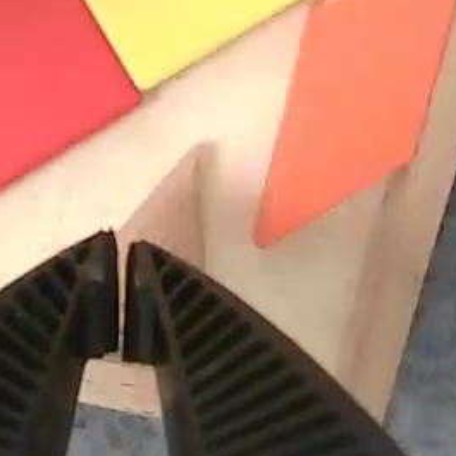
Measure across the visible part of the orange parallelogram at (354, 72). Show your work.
True size ~ 2.7 cm
Endpoints: (296, 57), (431, 94)
Size in pixels = sqrt((431 - 296)**2 + (94 - 57)**2) = 140 px
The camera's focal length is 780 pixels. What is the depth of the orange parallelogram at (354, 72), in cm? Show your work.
Depth = focal length * true size / size in pixels = 780 * 2.7 / 140 = 15.0 cm
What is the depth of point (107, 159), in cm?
15.1
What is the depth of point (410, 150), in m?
0.151
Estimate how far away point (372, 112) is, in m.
0.149
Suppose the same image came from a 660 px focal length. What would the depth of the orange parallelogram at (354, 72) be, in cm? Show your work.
Depth = focal length * true size / size in pixels = 660 * 2.7 / 140 = 12.7 cm
